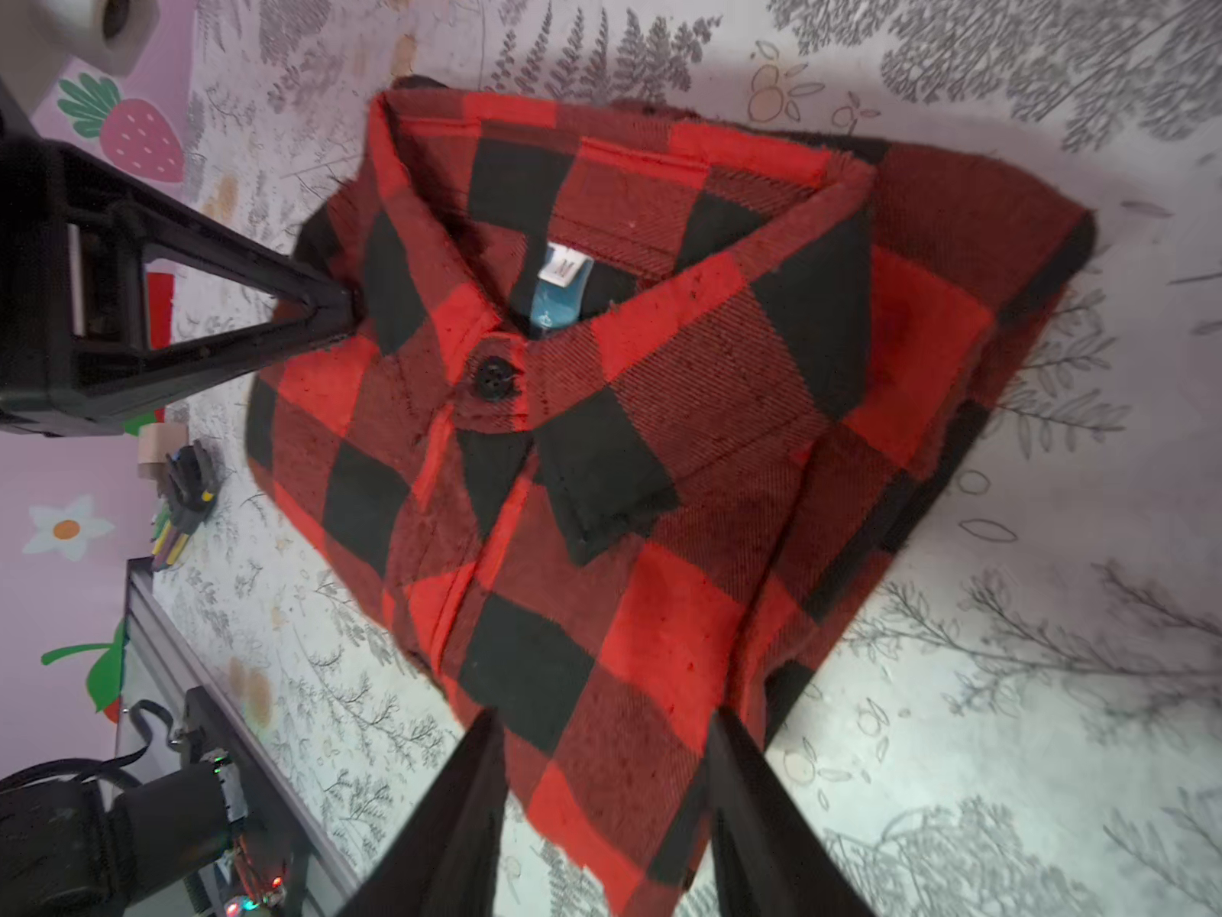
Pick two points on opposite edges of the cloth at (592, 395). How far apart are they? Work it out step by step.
Real size ≈ 22.4 cm
Edge pixels: (313, 216), (877, 578)
Size in the image = √((877 - 313)² + (578 - 216)²) = 670 px
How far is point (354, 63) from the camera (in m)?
0.30
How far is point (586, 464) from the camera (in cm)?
13.1
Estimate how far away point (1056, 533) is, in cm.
11.9
